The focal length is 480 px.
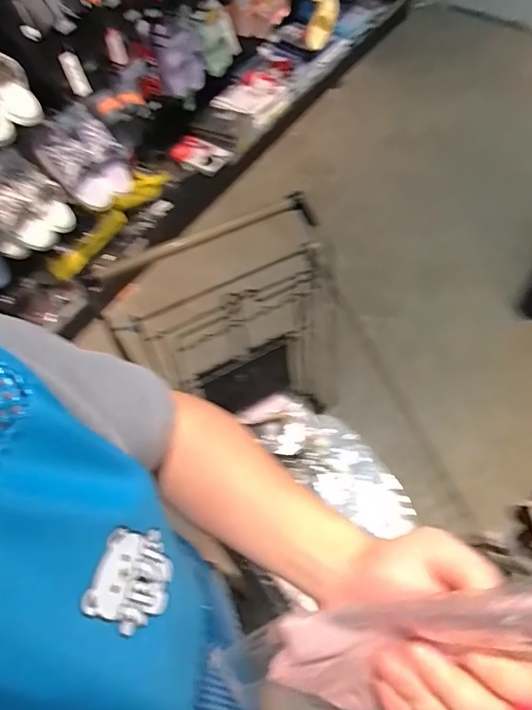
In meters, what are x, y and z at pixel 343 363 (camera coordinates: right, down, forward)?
(0.295, 0.031, 1.843)

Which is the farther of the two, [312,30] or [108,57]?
[312,30]

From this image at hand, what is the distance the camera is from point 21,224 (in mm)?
1188

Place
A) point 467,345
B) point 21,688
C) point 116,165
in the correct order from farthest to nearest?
point 467,345 → point 116,165 → point 21,688

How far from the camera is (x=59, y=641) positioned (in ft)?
0.75

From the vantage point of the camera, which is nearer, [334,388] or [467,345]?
[334,388]

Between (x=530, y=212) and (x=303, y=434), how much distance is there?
1.46 meters

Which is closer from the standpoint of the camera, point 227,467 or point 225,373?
point 227,467

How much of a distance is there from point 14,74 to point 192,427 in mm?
1014

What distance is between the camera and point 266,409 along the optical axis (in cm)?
105.8

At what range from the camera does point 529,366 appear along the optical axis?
5.505 feet

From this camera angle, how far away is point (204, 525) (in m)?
0.39

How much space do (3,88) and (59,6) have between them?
0.22 meters

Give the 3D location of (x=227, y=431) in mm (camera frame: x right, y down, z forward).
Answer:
(-34, 65, 415)

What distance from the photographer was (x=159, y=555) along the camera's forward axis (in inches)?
11.48

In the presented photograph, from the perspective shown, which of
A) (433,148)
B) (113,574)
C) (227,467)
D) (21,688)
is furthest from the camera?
(433,148)

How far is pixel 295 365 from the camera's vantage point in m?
1.17

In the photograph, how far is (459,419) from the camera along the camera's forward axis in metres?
1.80

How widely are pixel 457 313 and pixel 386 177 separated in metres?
0.72

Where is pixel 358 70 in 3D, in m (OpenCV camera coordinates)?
(0.471, -1.448, 2.368)

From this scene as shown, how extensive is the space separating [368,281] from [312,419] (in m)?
0.83

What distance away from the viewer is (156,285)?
1736 millimetres

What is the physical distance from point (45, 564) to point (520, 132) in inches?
90.11
